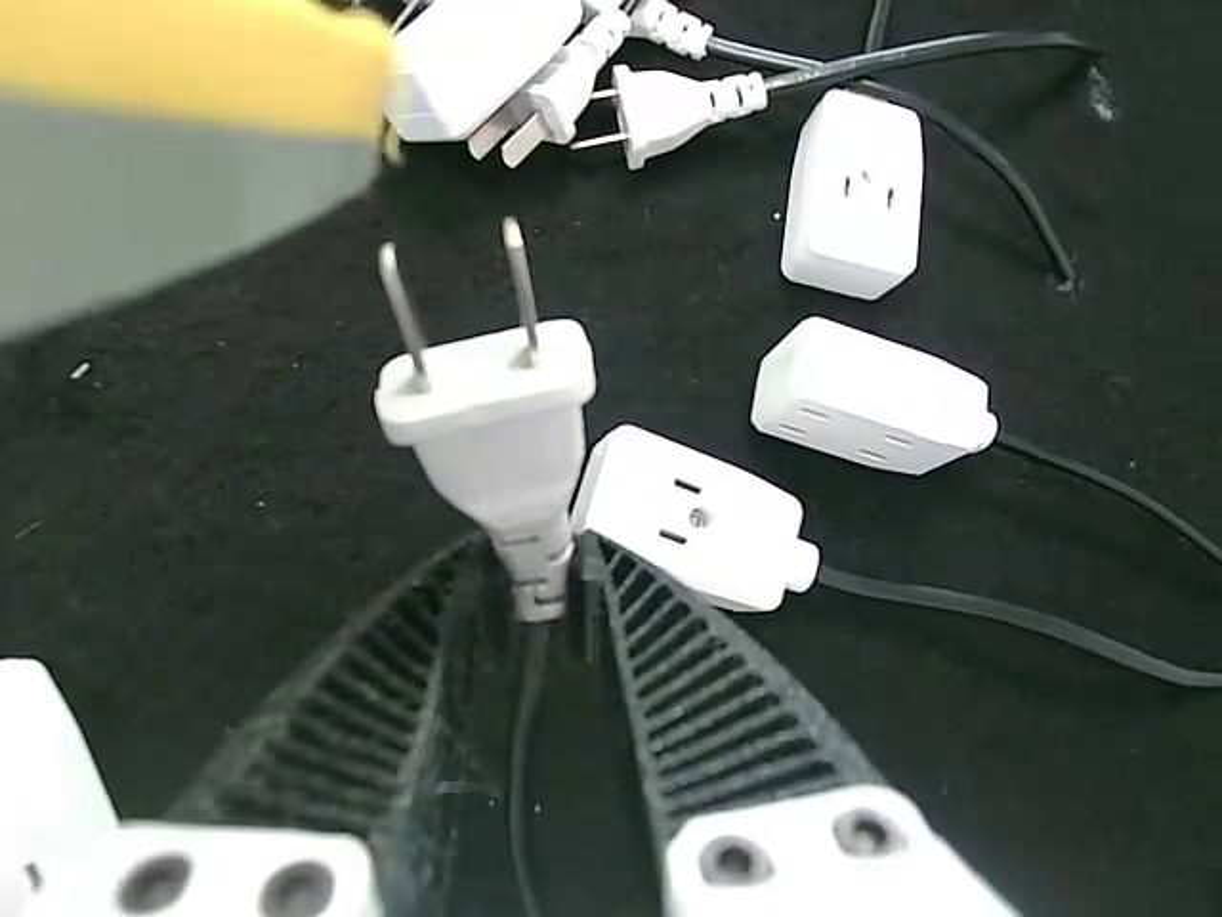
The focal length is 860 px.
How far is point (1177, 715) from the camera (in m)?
0.223
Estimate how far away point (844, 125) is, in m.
0.221
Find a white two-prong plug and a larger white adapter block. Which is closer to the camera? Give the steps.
White two-prong plug: at (485, 405), depth ~ 10.0 cm
Larger white adapter block: at (860, 163), depth ~ 21.9 cm
Comparison: 10.0 < 21.9
Closer: white two-prong plug
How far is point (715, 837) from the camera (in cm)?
7.9
